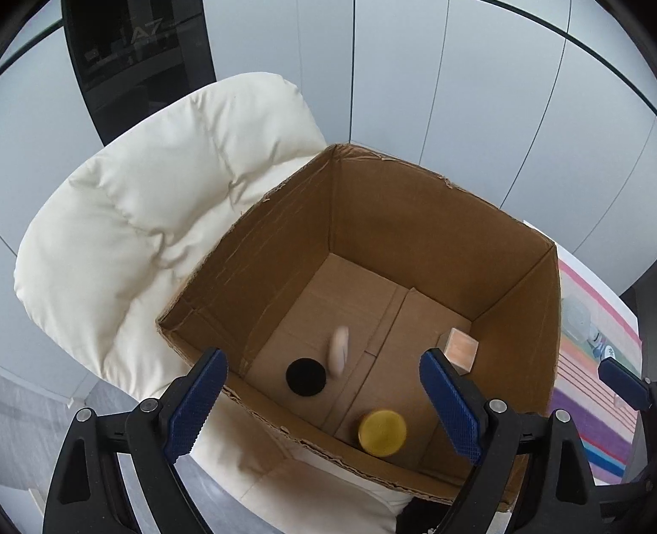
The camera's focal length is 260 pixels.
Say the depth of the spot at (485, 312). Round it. That's 36 cm.
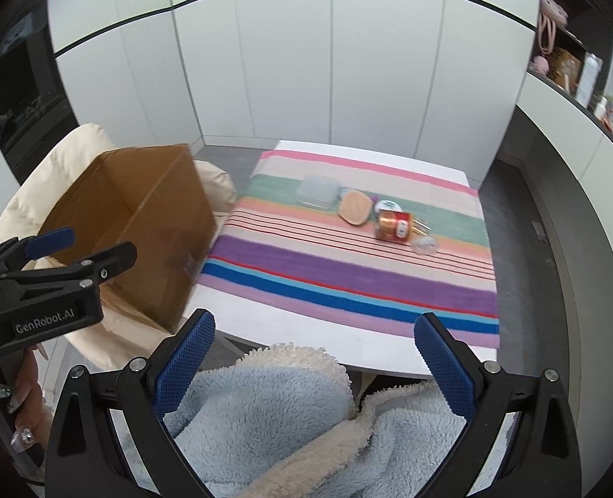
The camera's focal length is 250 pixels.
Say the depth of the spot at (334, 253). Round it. That's 44 cm.
